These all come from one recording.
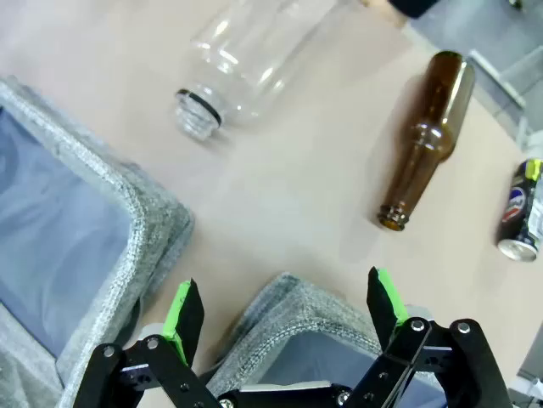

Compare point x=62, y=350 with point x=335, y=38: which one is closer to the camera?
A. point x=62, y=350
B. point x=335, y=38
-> A
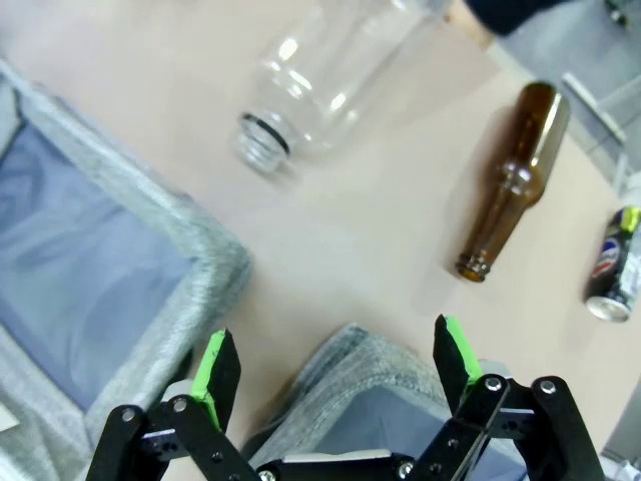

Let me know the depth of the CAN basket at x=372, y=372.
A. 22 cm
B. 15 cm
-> B
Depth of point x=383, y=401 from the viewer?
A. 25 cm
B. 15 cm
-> A
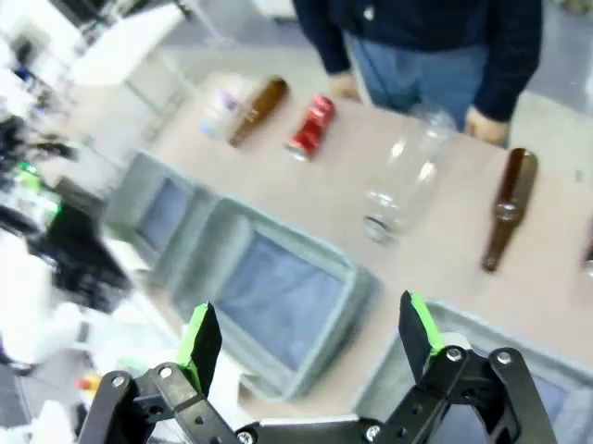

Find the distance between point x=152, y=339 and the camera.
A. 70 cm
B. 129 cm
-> A
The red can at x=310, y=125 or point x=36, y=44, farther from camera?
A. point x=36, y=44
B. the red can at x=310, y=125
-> A
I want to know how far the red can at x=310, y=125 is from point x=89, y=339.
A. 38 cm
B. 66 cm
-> B
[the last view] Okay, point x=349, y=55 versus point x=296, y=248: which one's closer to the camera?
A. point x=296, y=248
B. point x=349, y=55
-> A
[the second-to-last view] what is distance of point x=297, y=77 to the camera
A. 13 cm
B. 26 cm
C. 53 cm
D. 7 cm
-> B
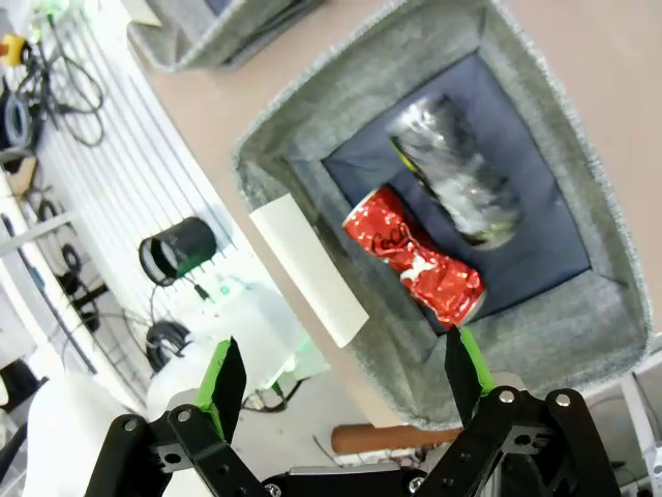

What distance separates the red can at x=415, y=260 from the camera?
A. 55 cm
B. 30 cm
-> B
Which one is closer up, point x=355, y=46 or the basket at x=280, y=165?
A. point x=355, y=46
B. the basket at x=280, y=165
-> A
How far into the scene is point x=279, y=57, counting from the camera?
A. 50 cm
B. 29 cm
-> B
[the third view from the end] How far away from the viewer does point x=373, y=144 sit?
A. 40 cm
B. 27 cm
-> B
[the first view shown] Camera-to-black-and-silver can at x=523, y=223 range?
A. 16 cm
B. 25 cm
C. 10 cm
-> B
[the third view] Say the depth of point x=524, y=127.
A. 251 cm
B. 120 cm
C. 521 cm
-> B
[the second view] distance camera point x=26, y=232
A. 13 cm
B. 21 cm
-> B
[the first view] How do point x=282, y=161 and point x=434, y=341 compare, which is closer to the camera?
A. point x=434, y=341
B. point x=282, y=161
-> A
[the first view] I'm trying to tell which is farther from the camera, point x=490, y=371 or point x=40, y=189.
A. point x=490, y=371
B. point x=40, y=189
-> B
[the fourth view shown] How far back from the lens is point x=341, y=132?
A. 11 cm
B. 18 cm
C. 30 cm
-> C
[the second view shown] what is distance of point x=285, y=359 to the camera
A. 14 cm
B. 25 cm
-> B
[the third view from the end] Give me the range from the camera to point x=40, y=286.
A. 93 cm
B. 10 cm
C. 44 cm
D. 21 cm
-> D
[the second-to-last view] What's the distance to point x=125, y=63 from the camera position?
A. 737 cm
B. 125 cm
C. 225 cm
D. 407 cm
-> B
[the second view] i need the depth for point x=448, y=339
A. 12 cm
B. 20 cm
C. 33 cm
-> A
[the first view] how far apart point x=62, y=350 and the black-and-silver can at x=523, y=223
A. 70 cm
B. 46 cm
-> B
